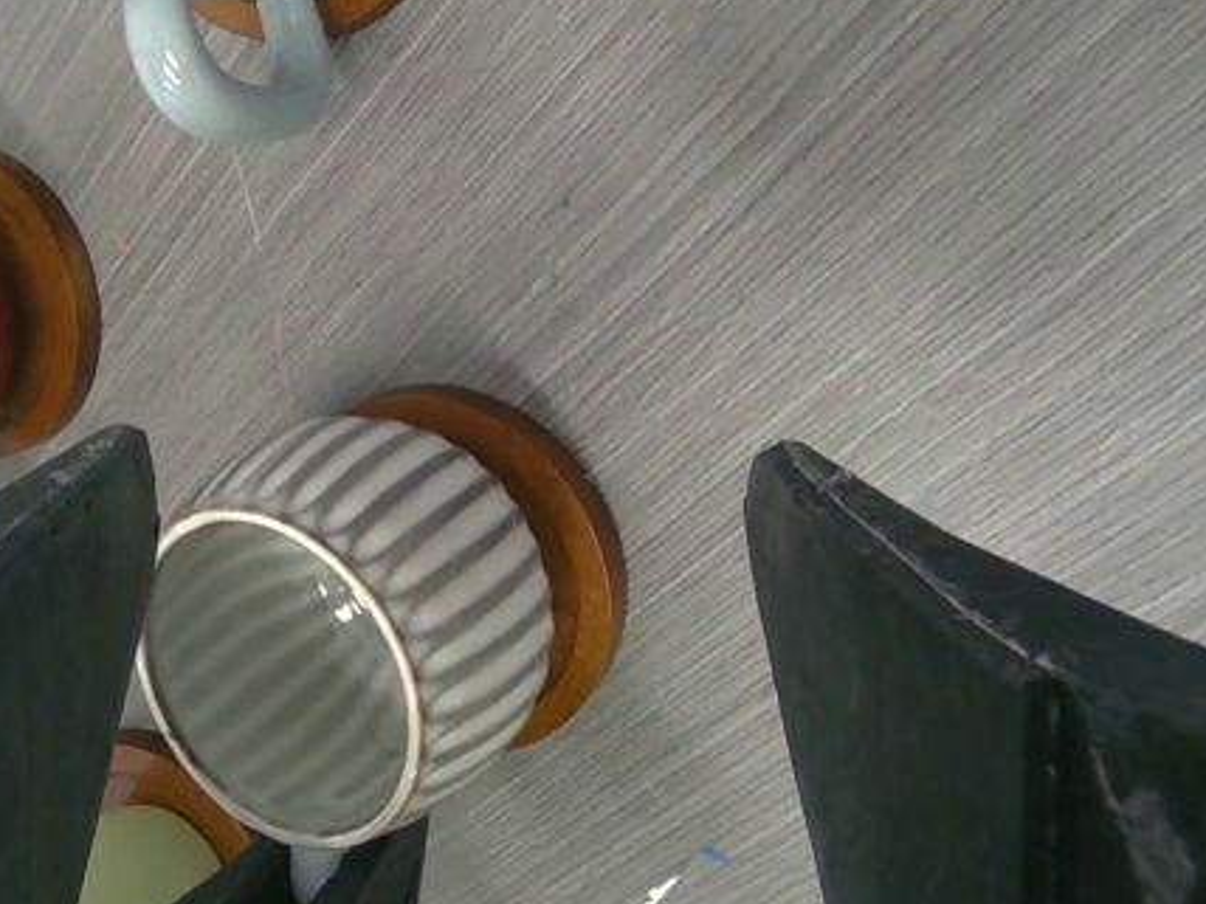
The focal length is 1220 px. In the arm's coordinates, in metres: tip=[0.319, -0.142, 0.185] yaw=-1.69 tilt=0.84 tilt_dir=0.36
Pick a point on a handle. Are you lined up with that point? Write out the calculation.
Handle: at (235, 111)
Spot straight below the gripper: (775, 292)
Offset right in the picture ~ -0.106 m
Offset up in the picture ~ 0.045 m
Picture right, in the arm's axes = (cos(yaw), sin(yaw)) = (cos(-1.69), sin(-1.69)) = (-0.119, -0.993)
Picture up, in the arm's axes = (-sin(yaw), cos(yaw)) = (0.993, -0.119)
Move = offset right * picture right + offset up * picture up = -0.106 * (-0.119, -0.993) + 0.045 * (0.993, -0.119) = (0.057, 0.100) m
New position = tip + move = (0.319, -0.142) + (0.057, 0.100) = (0.376, -0.042) m
Distance to move = sqrt(0.057**2 + 0.100**2) = 0.115 m
Lined up (within 0.02 m)? 0.115 >= 0.02, so no
